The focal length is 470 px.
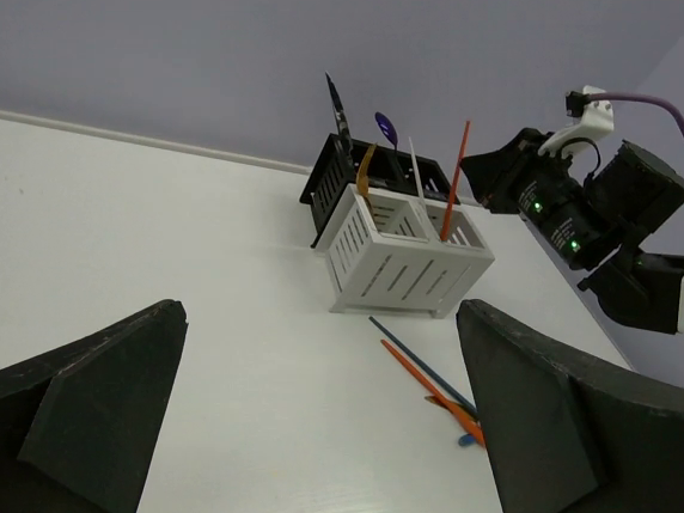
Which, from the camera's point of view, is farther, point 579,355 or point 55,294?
point 55,294

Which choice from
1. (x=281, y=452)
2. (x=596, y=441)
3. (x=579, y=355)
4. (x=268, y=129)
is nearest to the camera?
(x=596, y=441)

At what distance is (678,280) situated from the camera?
398 millimetres

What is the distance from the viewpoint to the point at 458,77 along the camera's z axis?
31.26 inches

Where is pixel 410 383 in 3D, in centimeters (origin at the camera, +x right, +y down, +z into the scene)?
(8.5, 15.7, 58.0)

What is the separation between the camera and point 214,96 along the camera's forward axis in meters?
0.70

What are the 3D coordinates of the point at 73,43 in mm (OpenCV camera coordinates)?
(-350, -277, 600)

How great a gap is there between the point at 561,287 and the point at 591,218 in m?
0.50

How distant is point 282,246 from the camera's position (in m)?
0.66

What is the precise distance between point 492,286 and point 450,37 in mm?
413

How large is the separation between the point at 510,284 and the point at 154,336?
0.79m

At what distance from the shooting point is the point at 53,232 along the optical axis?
0.52m

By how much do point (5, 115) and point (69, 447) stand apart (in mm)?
698

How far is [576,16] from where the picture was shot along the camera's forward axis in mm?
770

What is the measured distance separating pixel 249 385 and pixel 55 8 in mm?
515

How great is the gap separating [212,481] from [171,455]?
0.04 metres

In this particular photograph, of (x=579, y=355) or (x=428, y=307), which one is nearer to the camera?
(x=579, y=355)

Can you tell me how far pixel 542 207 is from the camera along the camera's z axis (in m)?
0.48

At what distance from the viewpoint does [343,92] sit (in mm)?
758

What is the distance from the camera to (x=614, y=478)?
0.06 meters

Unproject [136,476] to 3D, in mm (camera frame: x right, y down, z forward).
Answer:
(-50, 54, 114)

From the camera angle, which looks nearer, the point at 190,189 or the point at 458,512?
the point at 458,512

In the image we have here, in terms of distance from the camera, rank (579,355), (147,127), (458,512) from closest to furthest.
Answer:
1. (579,355)
2. (458,512)
3. (147,127)
